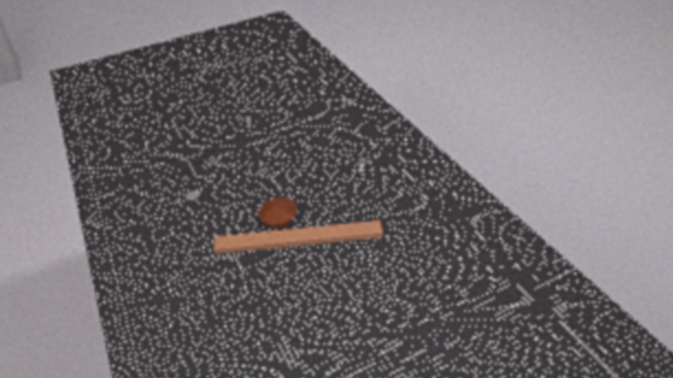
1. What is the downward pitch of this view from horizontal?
41 deg.
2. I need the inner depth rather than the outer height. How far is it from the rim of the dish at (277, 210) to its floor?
1.6cm.
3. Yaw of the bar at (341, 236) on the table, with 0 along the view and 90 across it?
88 deg.
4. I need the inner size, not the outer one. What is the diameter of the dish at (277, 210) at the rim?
6.3cm.
